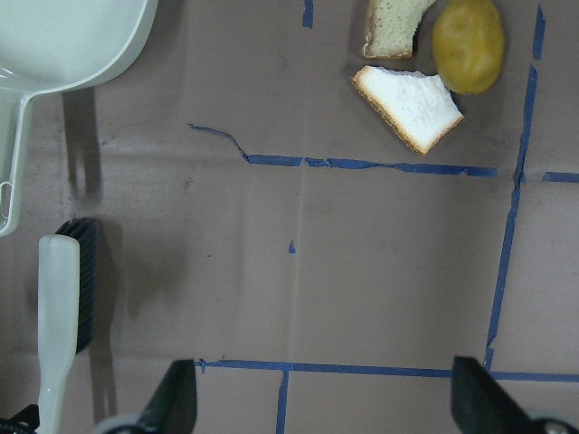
Along the approach axis only, how far from the fingertips to the brush handle at (59, 250) (millimetres)? Leave out the unit. 246
Which way to the brush handle at (59, 250) from the tool tip, left or right? left
To have my jaws aim straight at the white dustpan at (61, 45), which way in my camera view: up or down? up
can u tell if the white dustpan at (61, 45) is left or right of gripper left
How far ahead of the fingertips is the white dustpan at (61, 45), measured along the gripper's pointing direction (millimetres)? Leave out the unit. 287
